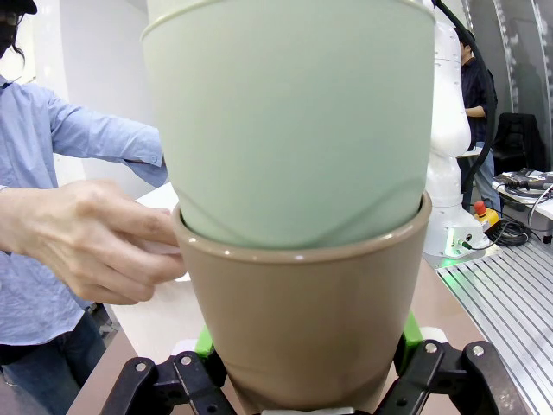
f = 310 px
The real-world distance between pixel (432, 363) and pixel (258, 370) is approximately 54 mm.
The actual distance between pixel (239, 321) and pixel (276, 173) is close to 40 mm.
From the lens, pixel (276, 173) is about 62 mm away.
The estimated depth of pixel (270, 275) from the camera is 67 mm.
